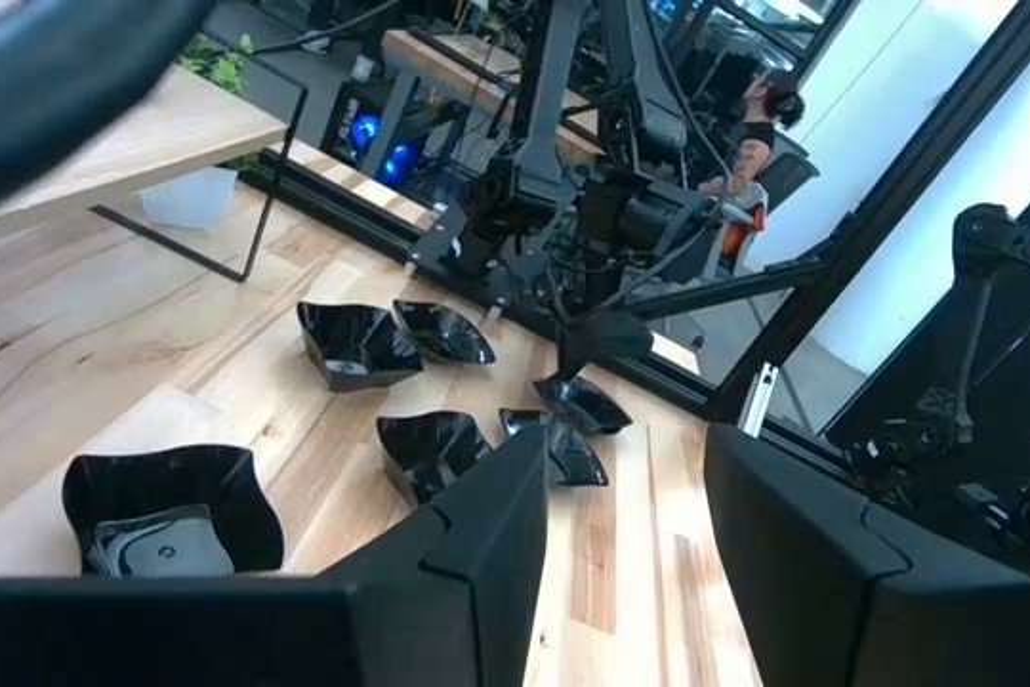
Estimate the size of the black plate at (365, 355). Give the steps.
Actual size ≈ 8.4 cm
Opposite edges: (306, 349), (406, 337)
Size in the image = √((406 - 306)² + (349 - 337)²) = 101 px
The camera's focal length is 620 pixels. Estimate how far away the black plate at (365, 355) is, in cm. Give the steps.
Distance = focal length · actual size / size in the image = 620 · 8.4 / 101 = 51.6 cm
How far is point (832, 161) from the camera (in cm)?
362.4
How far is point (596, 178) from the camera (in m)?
0.533
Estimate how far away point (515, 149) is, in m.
0.597
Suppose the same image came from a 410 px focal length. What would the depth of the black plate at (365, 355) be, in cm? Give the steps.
Distance = focal length · actual size / size in the image = 410 · 8.4 / 101 = 34.1 cm
